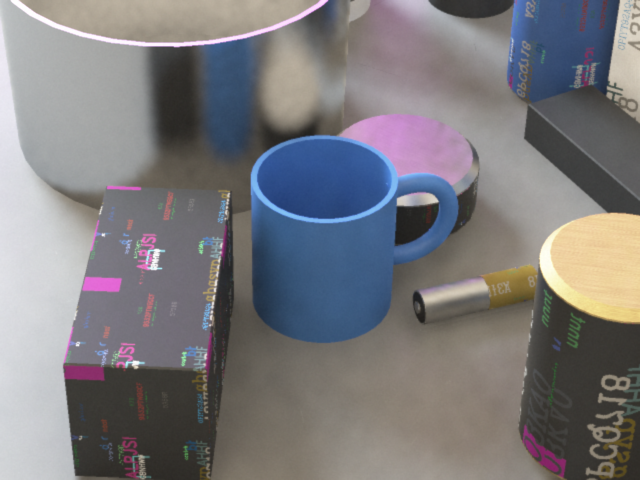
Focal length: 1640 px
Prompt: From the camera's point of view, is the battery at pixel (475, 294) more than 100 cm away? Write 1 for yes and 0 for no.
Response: 0

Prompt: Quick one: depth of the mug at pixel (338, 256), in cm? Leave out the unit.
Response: 80.1

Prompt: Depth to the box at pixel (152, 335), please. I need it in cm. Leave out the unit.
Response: 73.1

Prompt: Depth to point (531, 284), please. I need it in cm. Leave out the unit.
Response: 85.1

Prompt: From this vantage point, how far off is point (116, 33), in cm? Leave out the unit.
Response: 104.4

